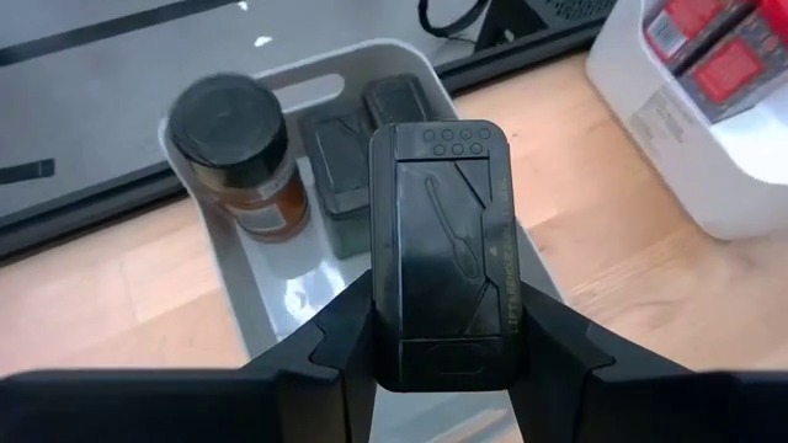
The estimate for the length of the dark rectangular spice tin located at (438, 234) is 0.055 meters.
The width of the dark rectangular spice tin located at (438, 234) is 0.029 meters.
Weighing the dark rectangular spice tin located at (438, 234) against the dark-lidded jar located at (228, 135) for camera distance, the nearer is the dark rectangular spice tin.
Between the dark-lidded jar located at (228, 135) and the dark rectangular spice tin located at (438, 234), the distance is 0.112 meters.
